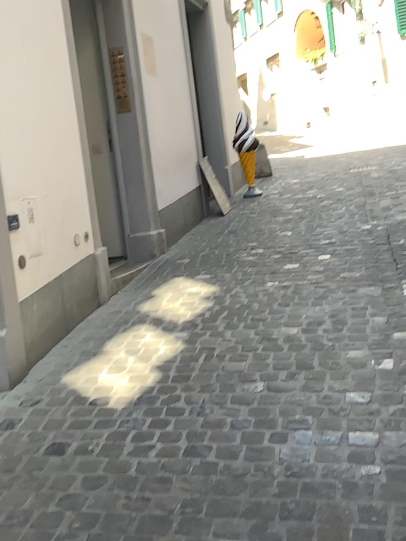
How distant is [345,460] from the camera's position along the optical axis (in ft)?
8.02

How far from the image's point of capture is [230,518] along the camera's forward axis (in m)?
2.21

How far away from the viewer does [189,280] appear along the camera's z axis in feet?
16.0

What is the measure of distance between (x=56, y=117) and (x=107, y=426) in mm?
1960

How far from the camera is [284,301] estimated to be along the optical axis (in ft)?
13.7

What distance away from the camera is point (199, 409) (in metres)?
2.92

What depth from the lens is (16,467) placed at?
263 centimetres

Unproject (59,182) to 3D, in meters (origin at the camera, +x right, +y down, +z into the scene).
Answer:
(-0.82, -0.51, 4.12)

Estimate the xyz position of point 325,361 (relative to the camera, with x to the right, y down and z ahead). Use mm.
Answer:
(529, 395, 3236)

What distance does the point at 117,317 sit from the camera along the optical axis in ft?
13.8

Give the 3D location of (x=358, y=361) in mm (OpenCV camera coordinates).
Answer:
(665, 388, 3191)

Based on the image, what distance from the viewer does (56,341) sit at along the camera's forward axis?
12.9ft

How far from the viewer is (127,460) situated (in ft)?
8.52
